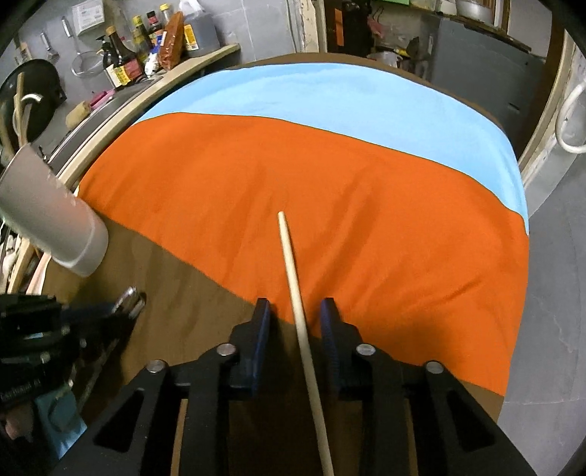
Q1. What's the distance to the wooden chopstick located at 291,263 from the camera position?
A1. 0.131 m.

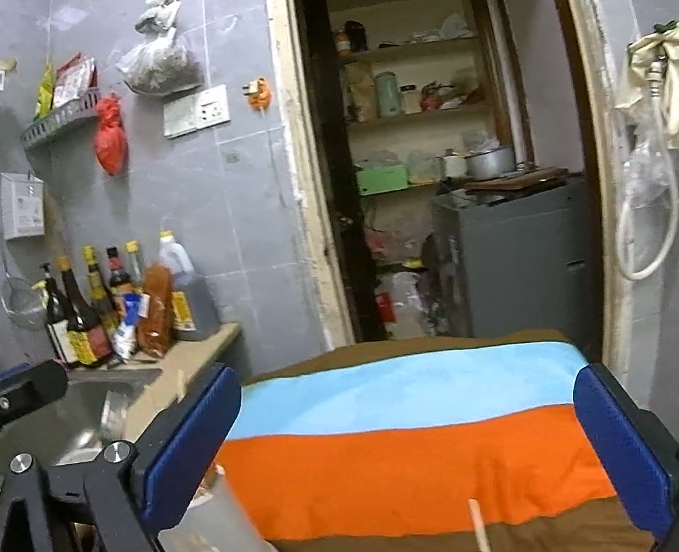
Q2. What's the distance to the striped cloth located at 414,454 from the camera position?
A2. 0.393 m.

